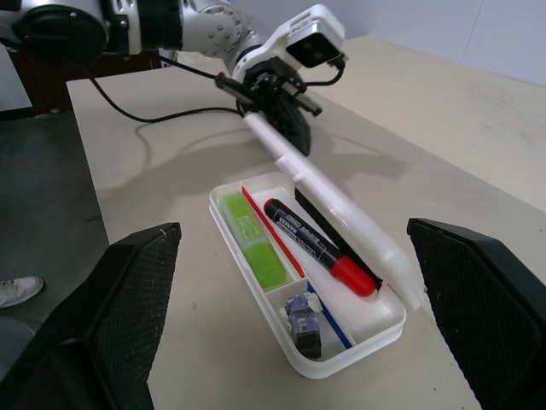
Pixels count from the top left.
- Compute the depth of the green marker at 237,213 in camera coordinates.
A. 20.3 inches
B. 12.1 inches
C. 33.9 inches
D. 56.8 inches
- B. 12.1 inches
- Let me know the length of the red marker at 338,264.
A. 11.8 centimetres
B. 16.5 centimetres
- A. 11.8 centimetres
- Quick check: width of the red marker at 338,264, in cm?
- 1.6 centimetres
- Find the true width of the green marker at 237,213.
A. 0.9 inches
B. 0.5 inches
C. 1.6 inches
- A. 0.9 inches
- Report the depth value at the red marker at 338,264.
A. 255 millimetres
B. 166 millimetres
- A. 255 millimetres
